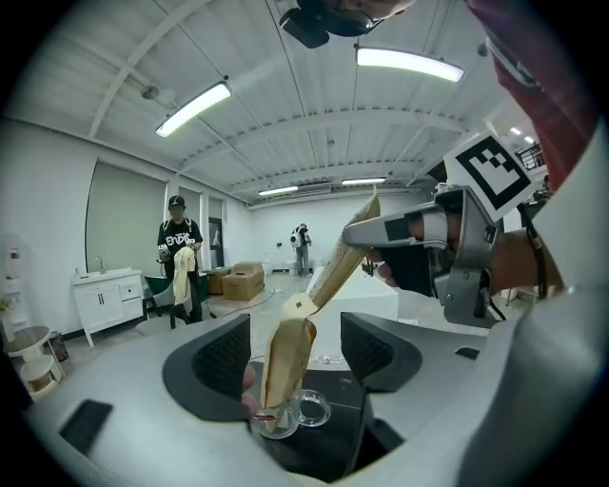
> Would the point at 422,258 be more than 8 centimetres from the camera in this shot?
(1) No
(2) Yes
2
